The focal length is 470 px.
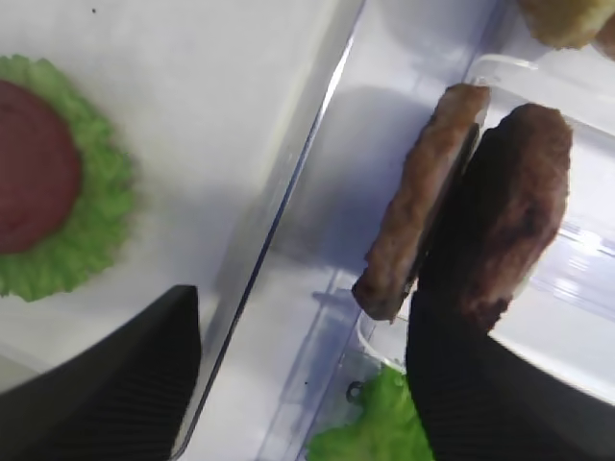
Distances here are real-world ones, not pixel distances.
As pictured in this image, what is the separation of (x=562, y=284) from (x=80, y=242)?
231 millimetres

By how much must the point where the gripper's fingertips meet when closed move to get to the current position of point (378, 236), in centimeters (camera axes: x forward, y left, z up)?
(2.6, -2.2, 1.9)

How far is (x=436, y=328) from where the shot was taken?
0.10m

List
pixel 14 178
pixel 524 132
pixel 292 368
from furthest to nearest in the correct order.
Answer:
1. pixel 292 368
2. pixel 14 178
3. pixel 524 132

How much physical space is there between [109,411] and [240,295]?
17.8 cm

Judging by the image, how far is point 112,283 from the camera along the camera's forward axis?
25.0 centimetres

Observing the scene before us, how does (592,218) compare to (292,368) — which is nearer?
(592,218)

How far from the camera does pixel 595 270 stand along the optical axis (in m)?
0.22

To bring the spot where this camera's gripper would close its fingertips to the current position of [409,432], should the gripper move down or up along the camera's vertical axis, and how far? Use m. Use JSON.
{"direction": "down", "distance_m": 0.067}

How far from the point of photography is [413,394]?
0.383 ft

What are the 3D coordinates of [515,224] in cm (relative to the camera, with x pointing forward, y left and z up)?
(13.4, -5.8, -0.2)

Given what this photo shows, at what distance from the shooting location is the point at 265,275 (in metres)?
0.24

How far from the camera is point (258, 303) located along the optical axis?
0.24m

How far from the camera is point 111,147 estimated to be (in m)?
0.22

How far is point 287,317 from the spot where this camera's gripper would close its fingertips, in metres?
0.12

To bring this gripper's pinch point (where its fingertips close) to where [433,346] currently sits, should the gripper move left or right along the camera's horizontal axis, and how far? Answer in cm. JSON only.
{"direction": "right", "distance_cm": 2.7}

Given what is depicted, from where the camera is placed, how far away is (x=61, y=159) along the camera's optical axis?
213mm

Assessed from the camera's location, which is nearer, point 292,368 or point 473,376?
point 473,376

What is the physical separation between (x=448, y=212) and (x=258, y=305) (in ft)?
0.39

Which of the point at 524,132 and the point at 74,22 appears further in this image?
the point at 74,22

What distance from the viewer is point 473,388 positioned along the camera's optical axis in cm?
8.4

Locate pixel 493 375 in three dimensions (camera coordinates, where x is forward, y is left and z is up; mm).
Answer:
(80, -31, -27)

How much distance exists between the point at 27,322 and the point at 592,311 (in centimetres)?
29.1

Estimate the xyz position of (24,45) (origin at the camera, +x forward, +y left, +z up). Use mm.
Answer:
(238, 144, 86)

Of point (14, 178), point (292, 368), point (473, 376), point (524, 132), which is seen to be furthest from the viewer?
point (292, 368)

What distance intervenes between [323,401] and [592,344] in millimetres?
135

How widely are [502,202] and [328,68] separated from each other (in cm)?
11.8
